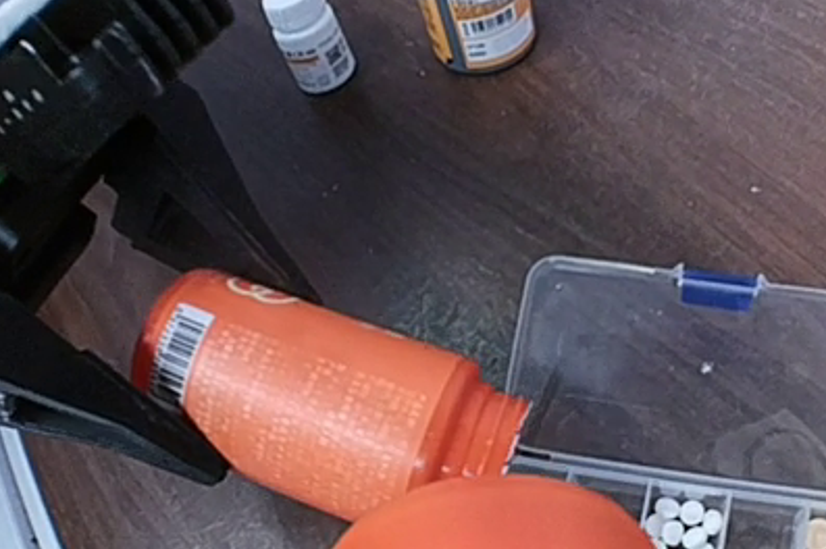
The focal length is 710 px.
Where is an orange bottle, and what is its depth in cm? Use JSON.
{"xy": [338, 412], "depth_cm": 16.6}
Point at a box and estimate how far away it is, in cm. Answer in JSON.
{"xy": [735, 394], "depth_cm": 23.2}
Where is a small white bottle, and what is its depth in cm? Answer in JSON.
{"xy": [304, 28], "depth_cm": 32.3}
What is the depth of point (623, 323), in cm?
25.5
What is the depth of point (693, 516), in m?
0.212
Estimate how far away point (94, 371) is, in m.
0.148
